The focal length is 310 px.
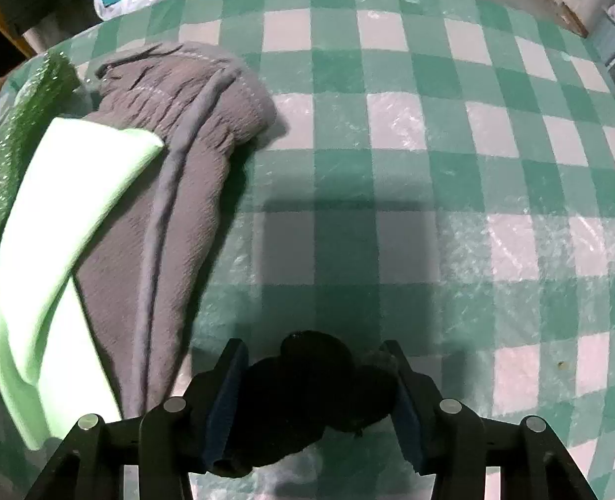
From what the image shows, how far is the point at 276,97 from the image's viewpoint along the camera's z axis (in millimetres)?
152

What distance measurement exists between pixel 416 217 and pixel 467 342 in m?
0.063

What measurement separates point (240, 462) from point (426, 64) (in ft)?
0.716

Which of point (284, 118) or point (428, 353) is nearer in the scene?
point (428, 353)

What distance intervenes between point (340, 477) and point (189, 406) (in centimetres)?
8.4

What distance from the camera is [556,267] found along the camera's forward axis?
12.0 cm

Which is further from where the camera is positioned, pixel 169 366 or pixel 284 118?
pixel 284 118

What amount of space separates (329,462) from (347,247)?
3.85 inches

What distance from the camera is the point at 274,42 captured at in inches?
6.11

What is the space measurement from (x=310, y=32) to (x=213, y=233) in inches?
5.37

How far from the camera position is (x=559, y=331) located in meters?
0.114

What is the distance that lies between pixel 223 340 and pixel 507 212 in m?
0.152

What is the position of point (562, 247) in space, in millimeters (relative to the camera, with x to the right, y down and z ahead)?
(137, -4, 122)

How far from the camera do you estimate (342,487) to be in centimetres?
10.7

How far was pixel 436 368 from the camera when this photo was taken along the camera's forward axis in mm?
119

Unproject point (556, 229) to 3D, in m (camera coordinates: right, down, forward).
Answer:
(0.134, -0.014, 0.124)

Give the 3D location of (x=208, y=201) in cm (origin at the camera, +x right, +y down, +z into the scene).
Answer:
(-4.2, -2.1, 12.6)

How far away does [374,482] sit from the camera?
10.7cm

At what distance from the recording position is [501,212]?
0.429 ft

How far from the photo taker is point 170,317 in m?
0.120
